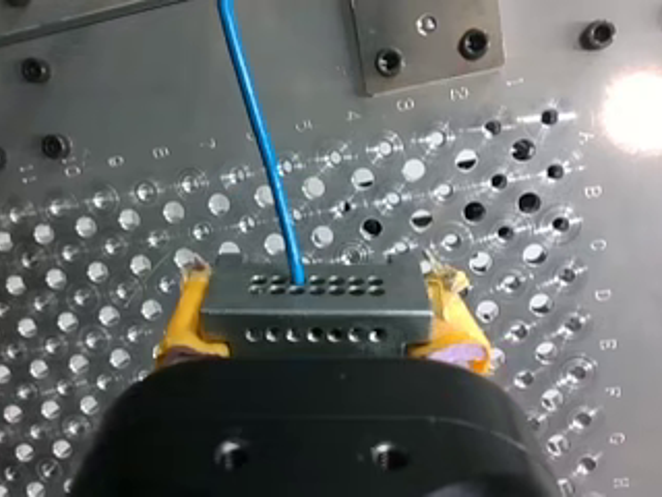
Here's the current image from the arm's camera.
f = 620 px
deeper of the small grey connector at <311, 311> and the perforated bench at <32, 342>:
the perforated bench
measured depth of pixel <102, 129>:
25.5 cm
true distance the perforated bench at <32, 342> to the small grey connector at <311, 311>:
21.3 cm
depth to pixel <218, 415>:
7.8 cm
estimated depth of pixel <197, 38>:
24.3 cm
range to pixel <89, 34>:
24.8 cm
depth reading for pixel <334, 203>:
24.9 cm
